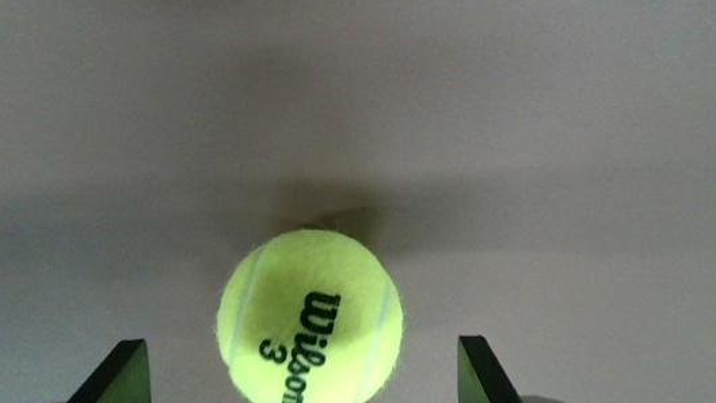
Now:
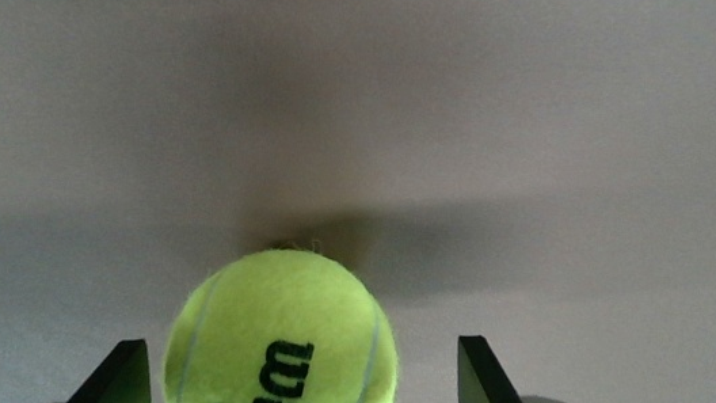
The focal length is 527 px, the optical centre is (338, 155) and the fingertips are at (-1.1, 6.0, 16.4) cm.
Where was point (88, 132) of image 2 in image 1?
[144, 129]
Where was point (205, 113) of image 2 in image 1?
[243, 113]
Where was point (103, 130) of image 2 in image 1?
[156, 128]
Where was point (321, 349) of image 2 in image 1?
[346, 299]
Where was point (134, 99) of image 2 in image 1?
[183, 103]
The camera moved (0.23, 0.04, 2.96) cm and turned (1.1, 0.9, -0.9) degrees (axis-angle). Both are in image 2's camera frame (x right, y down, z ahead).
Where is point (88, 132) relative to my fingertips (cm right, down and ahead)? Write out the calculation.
In image 1: (144, 129)
Lens distortion: small
Without the rotation = (144, 129) rotated by (-1.1, -0.9, 0.9) degrees = (135, 136)
Shift in x = 135 − 88 = 47 px
Pixels from centre = 135 − 338 = -203 px
Depth = (focal length × move right − pixels from centre × move ahead) / shift = (527 × 0.23 − (-203) × 2.96) / 47 = (121.21 − (-600.88)) / 47 = 722.09 / 47 = 15.4 cm
Right of the camera = (x − centre x) × depth / focal length = (88 − 338) × 15.4 / 527 = -7.3 cm
Down from the camera = (y − centre y) × depth / focal length = (132 − 155) × 15.4 / 527 = -0.7 cm
Offset = (right, down, depth) − fingertips = (-7.3, -0.7, 15.4) − (-1.1, 6.0, 16.4) = (-6.2, -6.7, -1.0) cm
Would closing now pinch that exact spot? no
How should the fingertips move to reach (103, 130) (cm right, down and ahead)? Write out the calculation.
In image 1: (156, 128)
Lens distortion: small
Without the rotation = (156, 128) rotated by (-1.1, -0.9, 0.9) degrees = (147, 135)
Shift in x = 147 − 103 = 44 px
Pixels from centre = 147 − 338 = -191 px
Depth = (focal length × move right − pixels from centre × move ahead) / shift = (527 × 0.23 − (-191) × 2.96) / 44 = (121.21 − (-565.36)) / 44 = 686.57 / 44 = 15.6 cm
Right of the camera = (x − centre x) × depth / focal length = (103 − 338) × 15.6 / 527 = -7.0 cm
Down from the camera = (y − centre y) × depth / focal length = (130 − 155) × 15.6 / 527 = -0.7 cm
Offset = (right, down, depth) − fingertips = (-7.0, -0.7, 15.6) − (-1.1, 6.0, 16.4) = (-5.9, -6.7, -0.8) cm
Would closing now pinch that exact spot? no
